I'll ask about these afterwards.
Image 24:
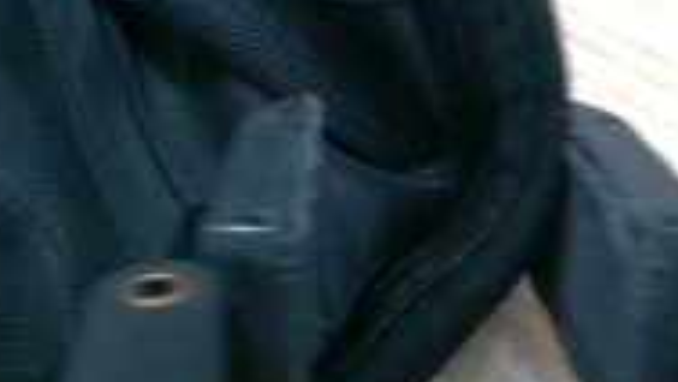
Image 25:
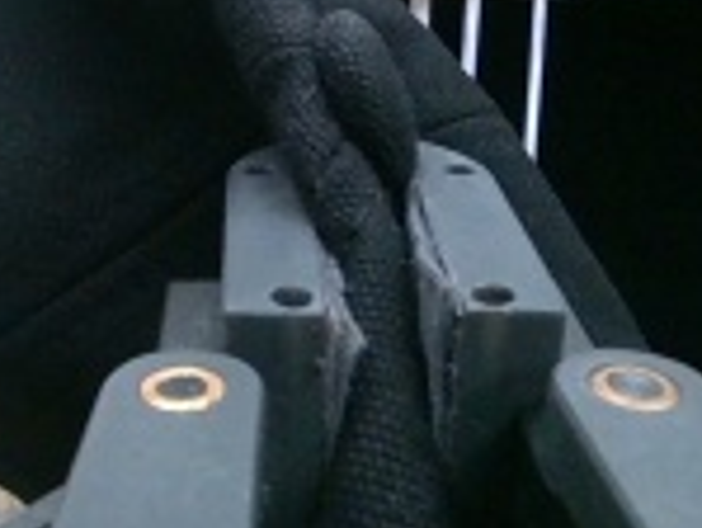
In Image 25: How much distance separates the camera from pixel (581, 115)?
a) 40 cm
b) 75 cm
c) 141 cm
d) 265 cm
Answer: c) 141 cm
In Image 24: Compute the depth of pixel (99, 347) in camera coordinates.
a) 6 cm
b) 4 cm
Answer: a) 6 cm
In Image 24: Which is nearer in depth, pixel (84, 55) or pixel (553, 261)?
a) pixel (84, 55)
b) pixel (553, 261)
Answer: b) pixel (553, 261)
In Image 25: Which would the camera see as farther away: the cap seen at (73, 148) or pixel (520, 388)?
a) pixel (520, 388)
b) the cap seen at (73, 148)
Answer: b) the cap seen at (73, 148)
